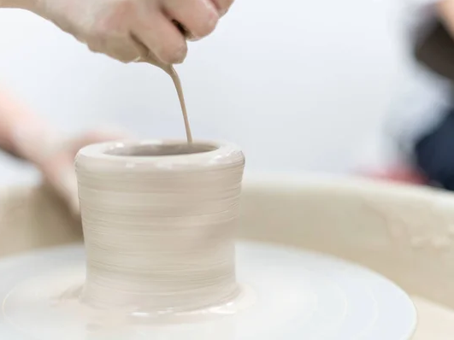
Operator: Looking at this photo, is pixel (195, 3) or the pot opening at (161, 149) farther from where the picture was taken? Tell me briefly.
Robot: The farther one is the pot opening at (161, 149).
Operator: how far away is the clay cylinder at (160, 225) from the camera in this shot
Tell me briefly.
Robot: I'd say 0.714 m.
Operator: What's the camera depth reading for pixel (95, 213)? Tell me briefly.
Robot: 0.733 m.
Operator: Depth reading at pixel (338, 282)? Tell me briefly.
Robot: 0.792 m, roughly.
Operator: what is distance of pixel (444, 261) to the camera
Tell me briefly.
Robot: I'd estimate 0.867 m.
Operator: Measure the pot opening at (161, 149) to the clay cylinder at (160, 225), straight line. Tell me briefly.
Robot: Best guess: 0.092 m.
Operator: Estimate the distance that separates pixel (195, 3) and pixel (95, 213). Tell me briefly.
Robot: Looks like 0.170 m.
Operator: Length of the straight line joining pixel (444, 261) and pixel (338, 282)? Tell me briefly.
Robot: About 0.127 m, straight-line.
